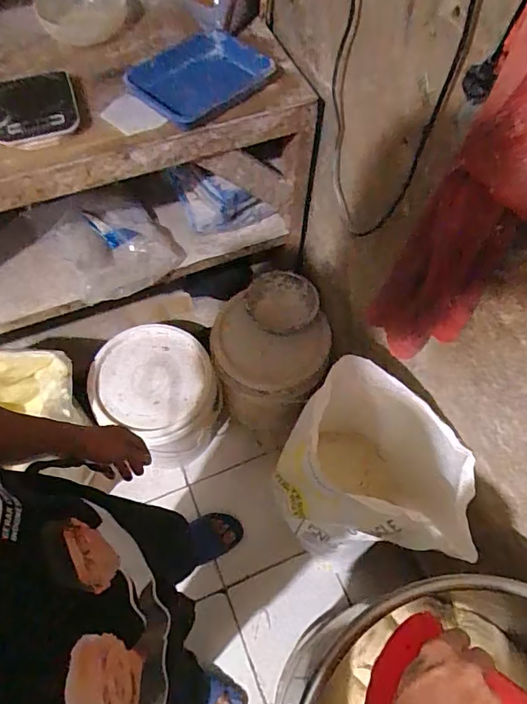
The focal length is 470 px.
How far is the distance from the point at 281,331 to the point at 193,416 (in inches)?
12.08

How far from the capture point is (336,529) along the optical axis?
101.7cm

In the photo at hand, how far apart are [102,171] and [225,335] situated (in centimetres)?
54.7

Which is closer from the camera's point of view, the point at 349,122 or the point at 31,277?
the point at 349,122

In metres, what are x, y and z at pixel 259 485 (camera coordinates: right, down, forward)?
(-0.012, 0.381, 1.345)

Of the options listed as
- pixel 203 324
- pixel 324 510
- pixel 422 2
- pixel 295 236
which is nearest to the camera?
pixel 422 2

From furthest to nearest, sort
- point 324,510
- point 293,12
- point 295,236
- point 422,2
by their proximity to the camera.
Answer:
point 295,236
point 324,510
point 293,12
point 422,2

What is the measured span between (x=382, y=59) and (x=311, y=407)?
0.55m

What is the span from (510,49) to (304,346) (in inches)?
30.65

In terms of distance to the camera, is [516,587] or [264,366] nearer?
[516,587]

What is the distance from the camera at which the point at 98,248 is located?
98.1 cm

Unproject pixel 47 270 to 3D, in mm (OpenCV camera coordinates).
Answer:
(-461, -173, 1003)

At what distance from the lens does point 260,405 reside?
48.61 inches

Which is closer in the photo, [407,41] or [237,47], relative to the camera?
[407,41]

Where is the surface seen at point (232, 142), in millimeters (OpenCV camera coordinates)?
(-55, -370, 844)

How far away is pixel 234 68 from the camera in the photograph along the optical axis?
0.86 metres

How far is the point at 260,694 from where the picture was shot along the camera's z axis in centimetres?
113.2

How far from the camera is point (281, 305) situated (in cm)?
122.6

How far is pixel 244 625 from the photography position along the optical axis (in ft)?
3.98

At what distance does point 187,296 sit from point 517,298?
89.8 centimetres

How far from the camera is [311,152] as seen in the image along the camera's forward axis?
3.039 feet

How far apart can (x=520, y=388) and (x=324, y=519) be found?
478 mm

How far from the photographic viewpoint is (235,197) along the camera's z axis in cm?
100.8
